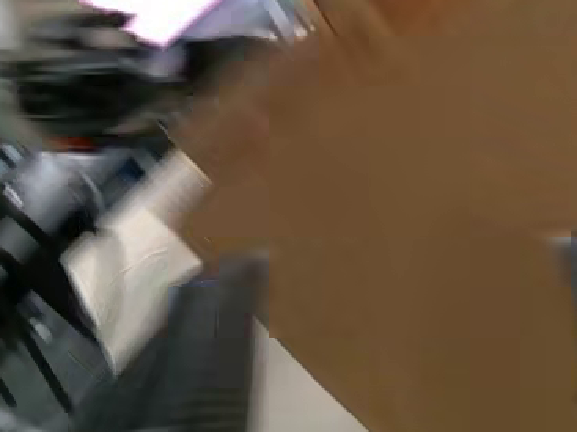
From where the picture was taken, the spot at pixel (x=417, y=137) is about 13.6 centimeters away.
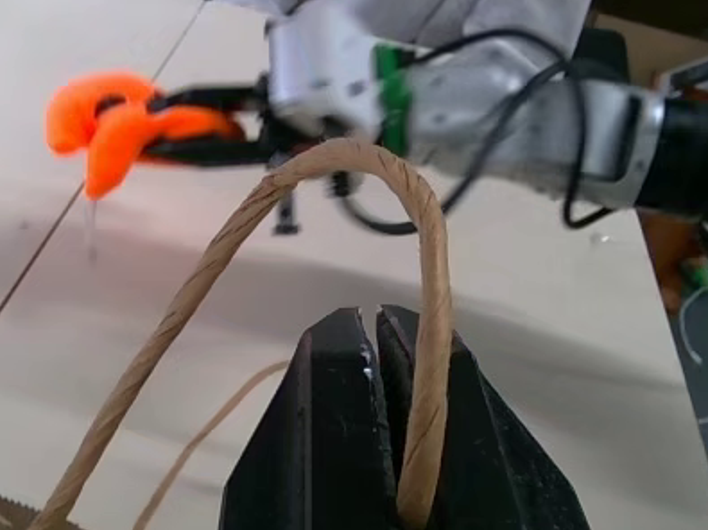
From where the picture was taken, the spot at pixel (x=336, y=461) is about 6.2 centimeters away.
